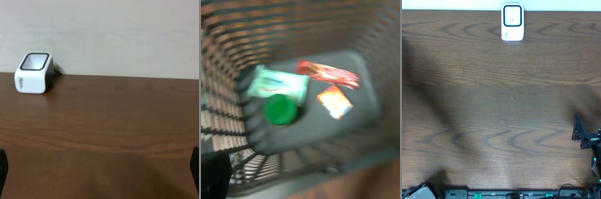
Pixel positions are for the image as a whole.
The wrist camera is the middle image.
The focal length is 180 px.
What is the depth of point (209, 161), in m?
0.081
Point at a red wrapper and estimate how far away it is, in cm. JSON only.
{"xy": [328, 73], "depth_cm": 49.1}
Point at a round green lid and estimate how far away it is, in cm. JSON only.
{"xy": [280, 109], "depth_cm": 37.4}
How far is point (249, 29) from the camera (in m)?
0.338
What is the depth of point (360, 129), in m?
0.470
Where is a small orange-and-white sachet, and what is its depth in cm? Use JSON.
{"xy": [334, 103], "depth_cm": 46.7}
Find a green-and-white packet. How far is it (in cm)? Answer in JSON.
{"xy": [278, 83], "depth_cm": 44.5}
